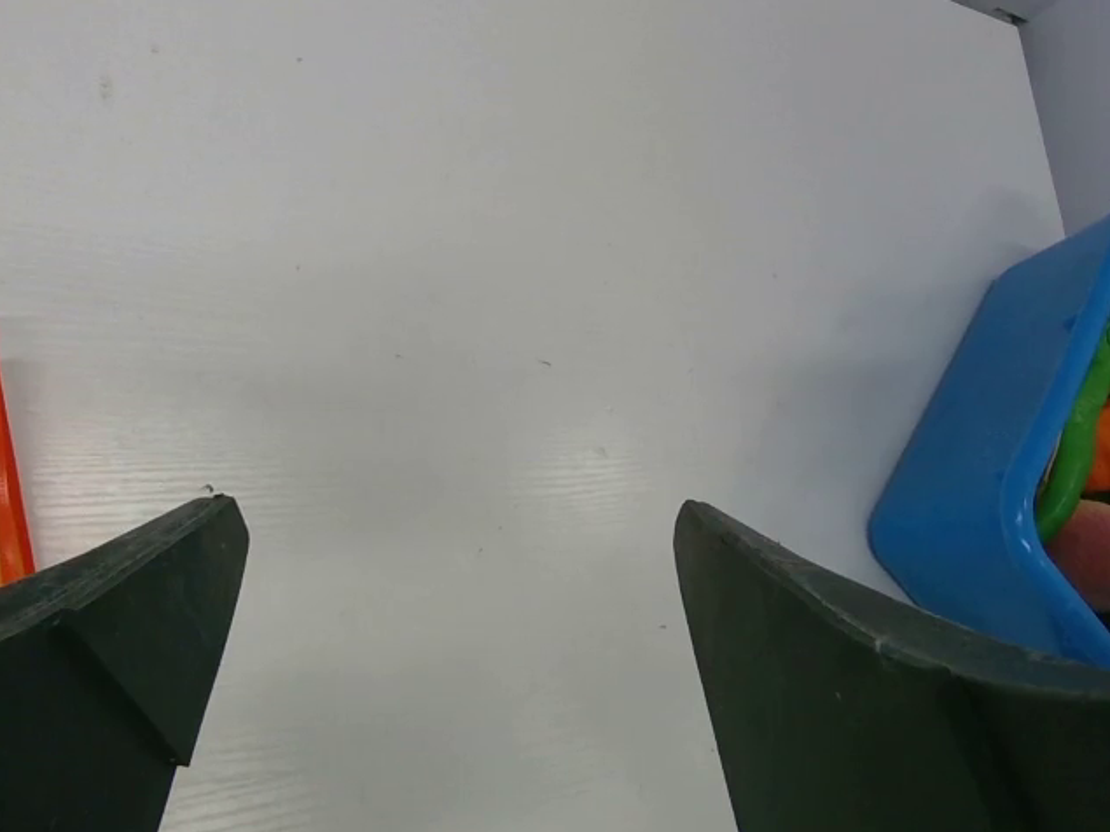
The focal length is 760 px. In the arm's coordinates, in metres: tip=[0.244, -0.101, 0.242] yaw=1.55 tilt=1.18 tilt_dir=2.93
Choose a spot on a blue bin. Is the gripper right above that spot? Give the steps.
Blue bin: pixel (951, 528)
Spot straight below the gripper: (269, 573)
Offset right in the image ≈ 0.388 m
Offset up in the image ≈ 0.032 m
Image right, in the arm's axes = (cos(yaw), sin(yaw)) = (cos(1.55), sin(1.55)) = (0.021, 1.000)
Image up, in the arm's axes = (-sin(yaw), cos(yaw)) = (-1.000, 0.021)
Move = offset right * image right + offset up * image up = 0.388 * (0.021, 1.000) + 0.032 * (-1.000, 0.021) = (-0.024, 0.389) m
Goal = tip + move = (0.244, -0.101) + (-0.024, 0.389) = (0.220, 0.288) m
Distance to move = sqrt((-0.024)^2 + 0.389^2) = 0.390 m
Lined up (within 0.02 m)? 0.390 >= 0.02, so no
